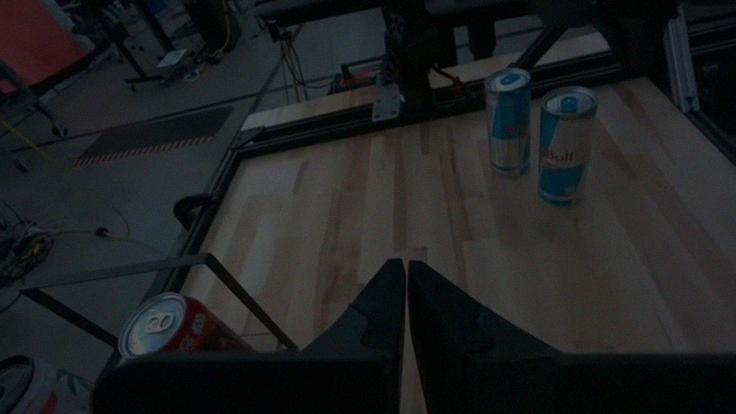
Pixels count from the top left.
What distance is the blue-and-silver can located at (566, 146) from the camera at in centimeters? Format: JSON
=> {"estimate_cm": 39.4}
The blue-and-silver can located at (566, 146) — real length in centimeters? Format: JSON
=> {"estimate_cm": 13.9}
